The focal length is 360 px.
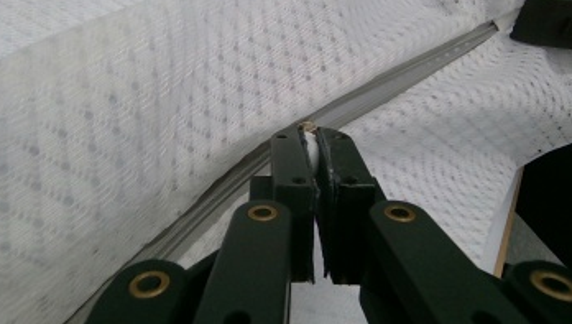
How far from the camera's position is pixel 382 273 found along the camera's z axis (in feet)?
0.22

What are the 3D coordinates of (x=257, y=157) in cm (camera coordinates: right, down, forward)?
(-1.0, -0.2, 11.8)

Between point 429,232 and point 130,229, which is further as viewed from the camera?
point 130,229

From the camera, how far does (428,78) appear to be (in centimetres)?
16.7

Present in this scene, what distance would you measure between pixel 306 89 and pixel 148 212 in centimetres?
6.7

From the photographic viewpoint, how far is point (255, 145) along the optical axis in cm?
11.5

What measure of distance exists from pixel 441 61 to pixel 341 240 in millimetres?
127

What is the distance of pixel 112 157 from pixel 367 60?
0.334 feet

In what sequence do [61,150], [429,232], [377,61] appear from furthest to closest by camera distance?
[377,61]
[61,150]
[429,232]

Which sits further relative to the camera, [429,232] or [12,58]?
[12,58]

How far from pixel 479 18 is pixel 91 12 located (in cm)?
17.9

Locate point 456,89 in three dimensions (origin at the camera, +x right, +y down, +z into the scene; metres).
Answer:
(0.078, -0.033, 0.166)

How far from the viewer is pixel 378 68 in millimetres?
147

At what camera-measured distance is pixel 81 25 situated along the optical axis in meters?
0.11

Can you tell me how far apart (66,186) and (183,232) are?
1.28 inches

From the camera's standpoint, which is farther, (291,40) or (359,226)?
(291,40)

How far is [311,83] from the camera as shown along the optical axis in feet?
0.42

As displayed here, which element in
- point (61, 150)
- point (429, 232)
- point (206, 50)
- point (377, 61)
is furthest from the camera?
point (377, 61)

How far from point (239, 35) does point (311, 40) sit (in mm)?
27

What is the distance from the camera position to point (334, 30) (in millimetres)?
140

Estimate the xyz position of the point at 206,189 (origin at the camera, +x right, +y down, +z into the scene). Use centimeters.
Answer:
(-2.4, 0.8, 10.8)

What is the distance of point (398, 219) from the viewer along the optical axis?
69 millimetres

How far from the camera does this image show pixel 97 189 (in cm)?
9.1
